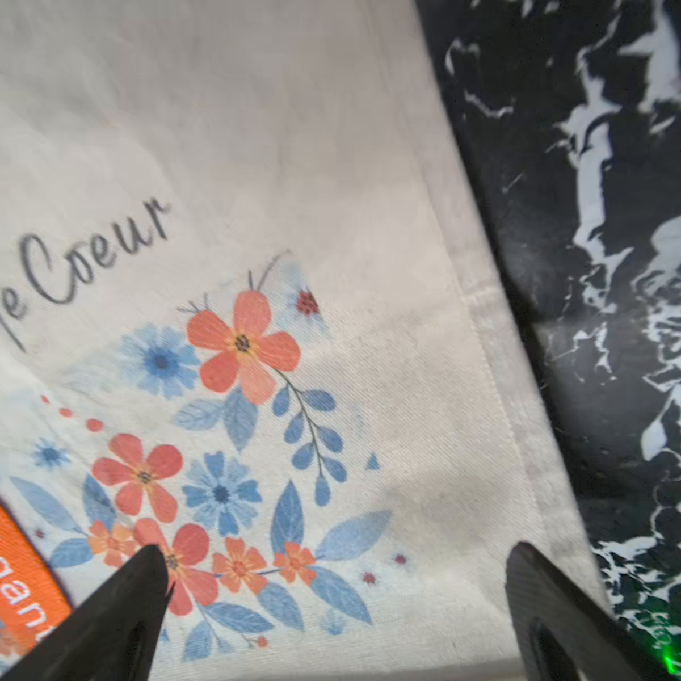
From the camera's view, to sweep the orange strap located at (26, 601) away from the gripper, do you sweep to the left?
yes
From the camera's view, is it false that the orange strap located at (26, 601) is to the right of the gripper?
yes
